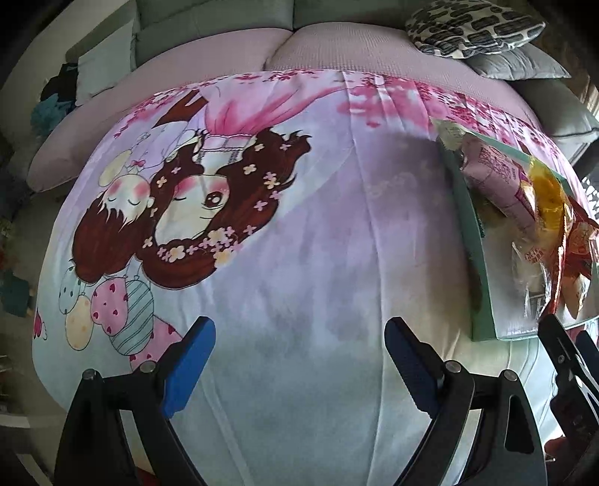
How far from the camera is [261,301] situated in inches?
6.43

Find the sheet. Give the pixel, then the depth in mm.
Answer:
(299, 243), 177 mm

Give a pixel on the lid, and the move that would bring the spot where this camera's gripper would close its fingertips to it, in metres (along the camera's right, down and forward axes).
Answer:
[483,269], offset (0.136, -0.025, -0.002)

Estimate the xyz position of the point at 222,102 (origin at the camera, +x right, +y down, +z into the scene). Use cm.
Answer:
(-10.8, -21.9, 26.0)

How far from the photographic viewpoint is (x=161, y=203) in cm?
20.6

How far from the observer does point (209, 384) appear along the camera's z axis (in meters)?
0.14

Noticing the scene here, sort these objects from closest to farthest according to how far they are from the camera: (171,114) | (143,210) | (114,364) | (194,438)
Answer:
1. (194,438)
2. (114,364)
3. (143,210)
4. (171,114)

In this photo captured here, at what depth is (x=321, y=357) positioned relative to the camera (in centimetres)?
14.5

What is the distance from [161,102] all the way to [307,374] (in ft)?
1.54

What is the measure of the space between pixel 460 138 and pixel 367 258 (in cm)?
15.4

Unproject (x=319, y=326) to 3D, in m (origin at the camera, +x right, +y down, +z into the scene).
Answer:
(0.014, 0.048, 0.153)

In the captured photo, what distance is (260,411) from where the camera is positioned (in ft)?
0.44

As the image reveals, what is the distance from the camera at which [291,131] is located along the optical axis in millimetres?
226

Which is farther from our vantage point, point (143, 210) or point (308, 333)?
point (143, 210)

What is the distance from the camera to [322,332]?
0.15m

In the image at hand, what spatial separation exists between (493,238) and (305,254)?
0.596 feet

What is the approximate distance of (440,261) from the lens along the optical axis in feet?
0.53

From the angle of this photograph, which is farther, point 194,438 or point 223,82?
point 223,82

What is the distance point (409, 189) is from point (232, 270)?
0.559 ft
